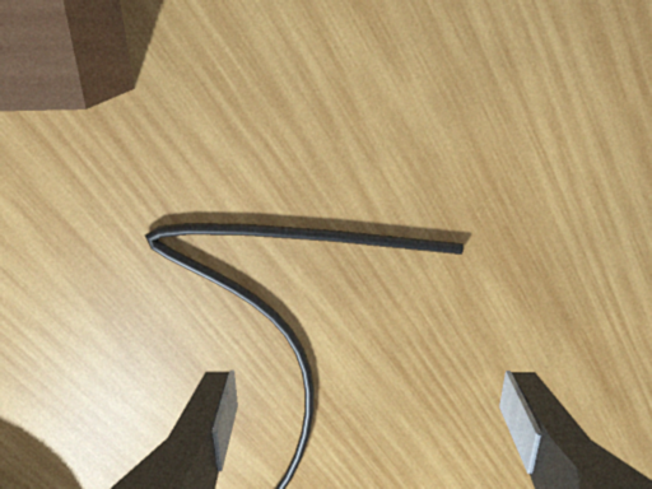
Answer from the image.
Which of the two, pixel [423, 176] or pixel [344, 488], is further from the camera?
Pixel [344, 488].
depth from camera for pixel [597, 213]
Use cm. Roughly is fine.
22 cm.
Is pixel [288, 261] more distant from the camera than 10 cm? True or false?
True.
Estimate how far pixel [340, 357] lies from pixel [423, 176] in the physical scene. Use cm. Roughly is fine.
10 cm.
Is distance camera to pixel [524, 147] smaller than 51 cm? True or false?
True.
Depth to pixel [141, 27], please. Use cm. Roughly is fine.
18 cm.
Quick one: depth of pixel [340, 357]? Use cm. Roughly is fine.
25 cm.
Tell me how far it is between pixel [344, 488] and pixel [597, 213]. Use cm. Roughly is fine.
20 cm.
